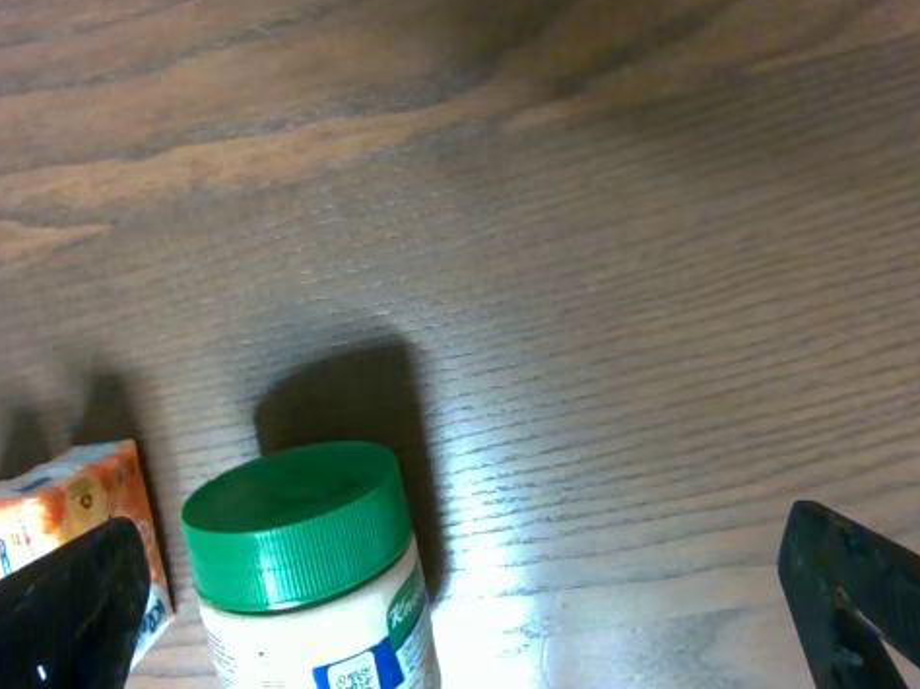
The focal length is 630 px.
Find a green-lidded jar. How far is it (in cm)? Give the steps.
Pixel: (297, 526)
Endpoints: (200, 601), (419, 557)
Apparent size = √((419 − 200)² + (601 − 557)²) = 223 px
Actual size ≈ 6.1 cm
Distance = focal length × actual size ÷ apparent size = 630 × 6.1 ÷ 223 = 17.2 cm
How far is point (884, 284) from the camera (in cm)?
20.1
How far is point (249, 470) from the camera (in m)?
0.199
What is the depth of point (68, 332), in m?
0.224
